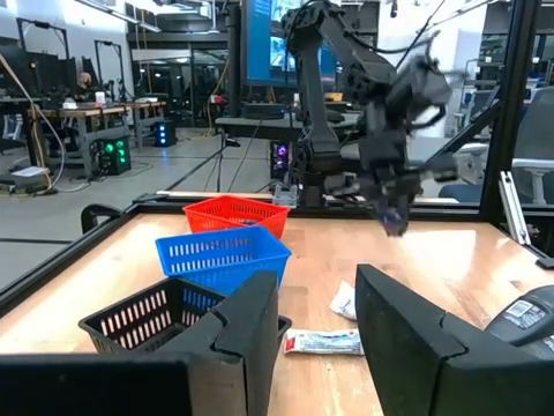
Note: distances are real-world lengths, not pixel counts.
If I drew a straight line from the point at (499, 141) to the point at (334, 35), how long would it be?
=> That's roughly 371 millimetres.
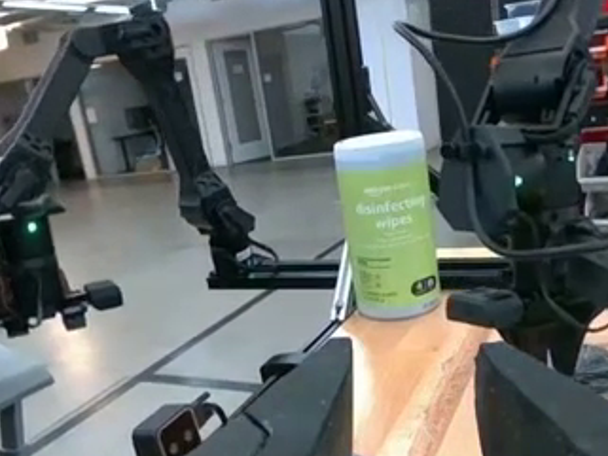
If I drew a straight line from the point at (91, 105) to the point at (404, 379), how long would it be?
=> That's roughly 5246 millimetres.
